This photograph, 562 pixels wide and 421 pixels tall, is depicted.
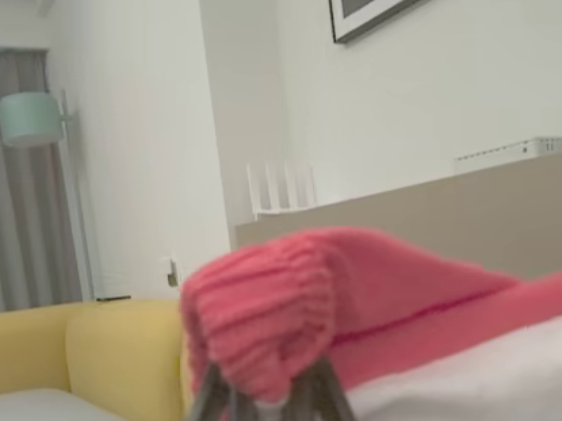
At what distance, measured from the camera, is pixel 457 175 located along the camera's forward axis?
1.287m

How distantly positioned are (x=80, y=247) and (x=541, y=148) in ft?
9.245

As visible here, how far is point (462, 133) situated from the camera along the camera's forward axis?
1.623m

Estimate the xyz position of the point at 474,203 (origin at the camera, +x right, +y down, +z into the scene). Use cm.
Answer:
(35.9, -1.0, 125.1)

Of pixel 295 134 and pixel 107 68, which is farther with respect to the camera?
pixel 107 68

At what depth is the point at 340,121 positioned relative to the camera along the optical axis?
2019 mm

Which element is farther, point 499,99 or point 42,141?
point 42,141

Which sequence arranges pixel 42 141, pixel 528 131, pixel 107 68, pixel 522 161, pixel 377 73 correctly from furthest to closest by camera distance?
pixel 42 141, pixel 107 68, pixel 377 73, pixel 528 131, pixel 522 161

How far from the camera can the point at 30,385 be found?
2620mm

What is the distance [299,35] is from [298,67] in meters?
0.092

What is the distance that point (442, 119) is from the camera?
66.23 inches

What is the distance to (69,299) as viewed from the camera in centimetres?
361.1

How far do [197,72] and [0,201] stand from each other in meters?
1.860

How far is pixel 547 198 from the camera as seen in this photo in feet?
3.670

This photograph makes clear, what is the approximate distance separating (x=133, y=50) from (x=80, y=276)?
152.4cm

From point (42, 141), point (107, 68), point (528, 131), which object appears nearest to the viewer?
point (528, 131)

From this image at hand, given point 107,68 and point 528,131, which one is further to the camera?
point 107,68

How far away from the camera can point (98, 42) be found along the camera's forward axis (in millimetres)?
2994

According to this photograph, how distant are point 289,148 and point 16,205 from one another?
1.983 metres

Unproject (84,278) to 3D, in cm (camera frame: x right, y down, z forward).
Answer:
(-105.3, 36.6, 353.3)

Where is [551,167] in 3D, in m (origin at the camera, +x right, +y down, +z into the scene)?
(0.444, -0.068, 1.115)

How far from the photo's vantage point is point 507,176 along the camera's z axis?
1.192m

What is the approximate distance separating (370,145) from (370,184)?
0.355ft
